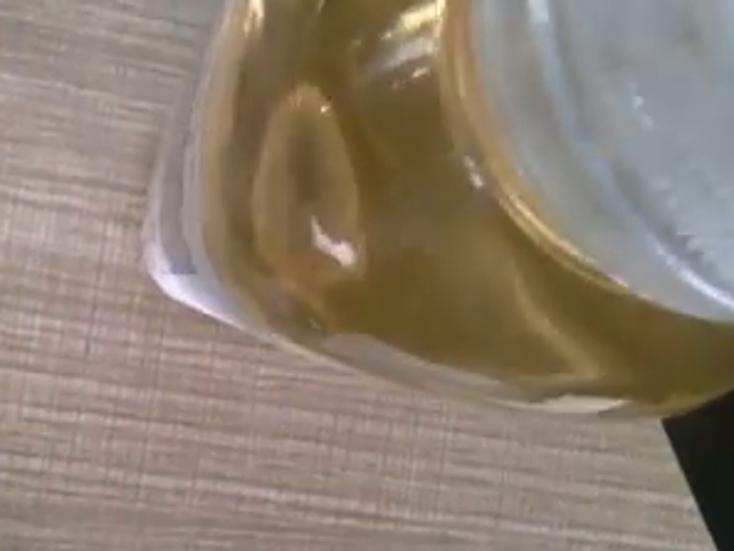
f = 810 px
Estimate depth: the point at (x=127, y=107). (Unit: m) From the lens, the point at (x=127, y=107) is about 0.207 m away.
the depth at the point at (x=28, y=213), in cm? Seen from the camera, the point at (x=28, y=213) lies at a depth of 19.8 cm.
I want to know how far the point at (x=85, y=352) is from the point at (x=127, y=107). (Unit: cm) The direct distance between the point at (x=85, y=352) and the point at (x=127, y=107) works out to 6.6 cm.
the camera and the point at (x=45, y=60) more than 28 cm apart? No.
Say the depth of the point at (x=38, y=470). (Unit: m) The distance between the lens and the point at (x=38, y=470) is 0.199 m.
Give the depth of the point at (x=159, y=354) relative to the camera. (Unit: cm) In camera coordinates, the point at (x=159, y=354) has a depth of 21.0 cm.
